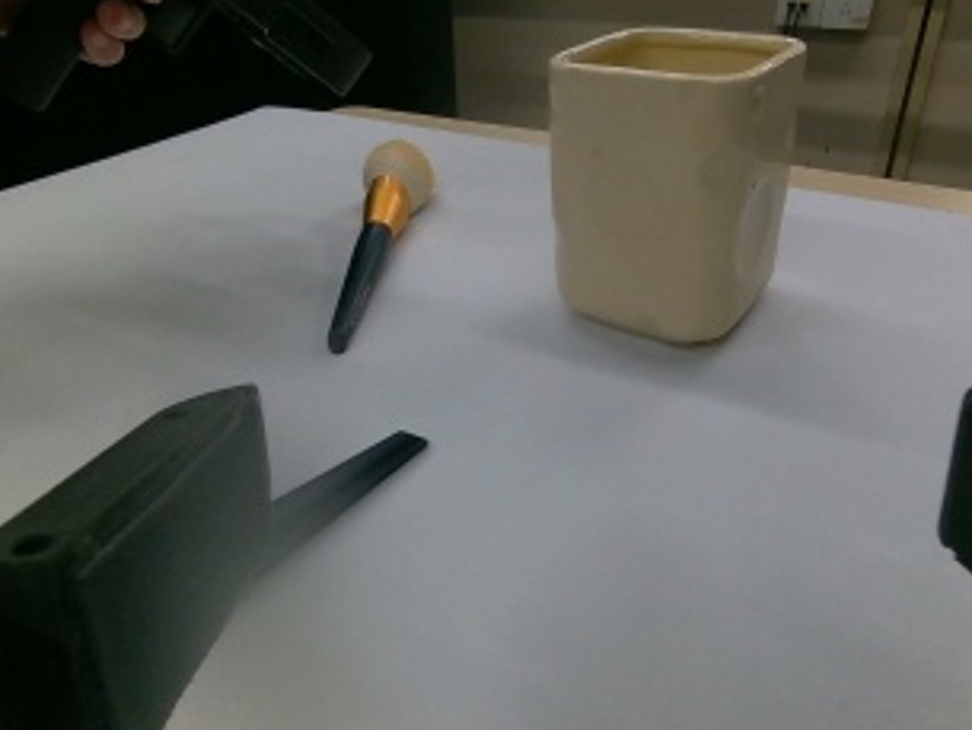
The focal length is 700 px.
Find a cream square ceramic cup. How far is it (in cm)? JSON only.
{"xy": [674, 100], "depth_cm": 23.0}
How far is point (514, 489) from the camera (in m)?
0.227
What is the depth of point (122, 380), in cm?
29.1
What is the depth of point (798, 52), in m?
0.258
